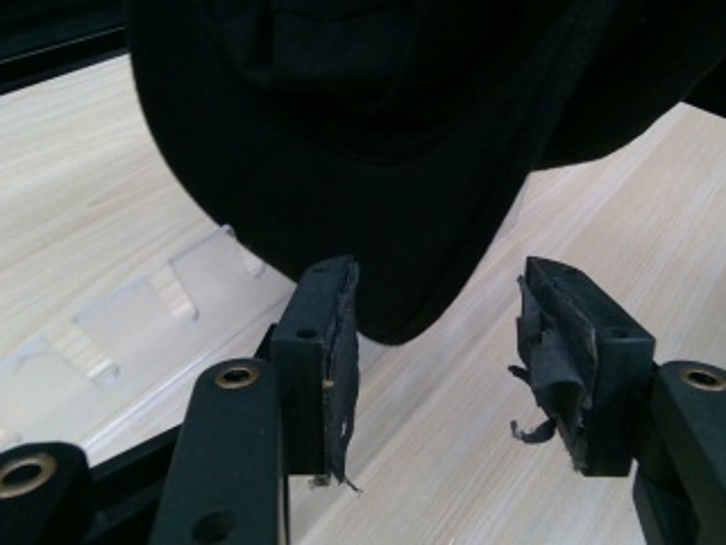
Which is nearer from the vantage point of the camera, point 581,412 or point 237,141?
point 581,412

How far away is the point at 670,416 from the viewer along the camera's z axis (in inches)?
2.47

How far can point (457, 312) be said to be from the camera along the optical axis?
0.884 ft

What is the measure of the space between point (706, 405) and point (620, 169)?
342mm

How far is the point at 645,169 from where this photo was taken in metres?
0.35

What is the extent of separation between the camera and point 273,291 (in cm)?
25.7

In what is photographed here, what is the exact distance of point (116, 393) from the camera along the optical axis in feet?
0.71

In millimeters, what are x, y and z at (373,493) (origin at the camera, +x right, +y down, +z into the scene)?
(5, 94, 208)

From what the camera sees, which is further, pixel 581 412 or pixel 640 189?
pixel 640 189

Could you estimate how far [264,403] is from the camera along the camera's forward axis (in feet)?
0.22

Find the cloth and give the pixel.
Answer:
[373,137]

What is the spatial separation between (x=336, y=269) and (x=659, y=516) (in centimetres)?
7.0

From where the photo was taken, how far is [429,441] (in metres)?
0.22

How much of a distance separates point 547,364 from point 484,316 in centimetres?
18.4

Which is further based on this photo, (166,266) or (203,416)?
(166,266)

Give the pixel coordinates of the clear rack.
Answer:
[123,316]

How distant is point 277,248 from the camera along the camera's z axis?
0.20 meters

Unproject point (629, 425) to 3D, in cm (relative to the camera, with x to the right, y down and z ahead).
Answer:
(4.2, 2.4, 7.5)

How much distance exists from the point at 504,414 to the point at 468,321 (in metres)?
0.06
